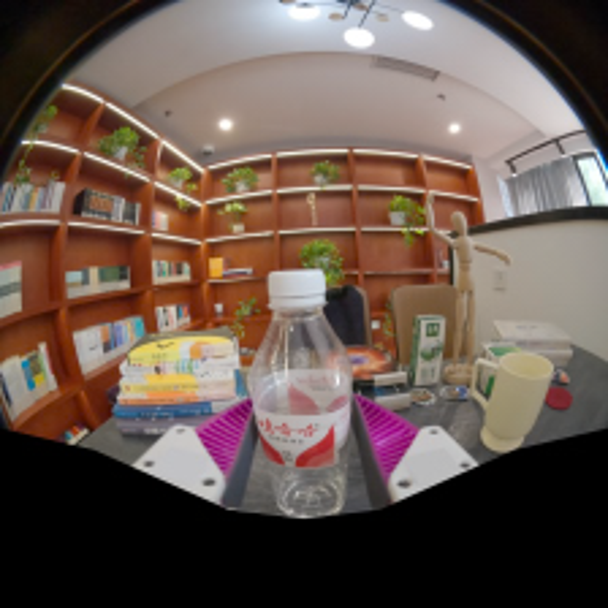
Say which is nearer to the lens: the spot at pixel 245,123 or the spot at pixel 286,443.

The spot at pixel 286,443.

Estimate the camera's range to the spot at pixel 275,245. Report lengths in centimeters.

About 228 centimeters.

What is the depth value of the spot at pixel 218,199? Report lengths in centimeters.

About 228 centimeters.

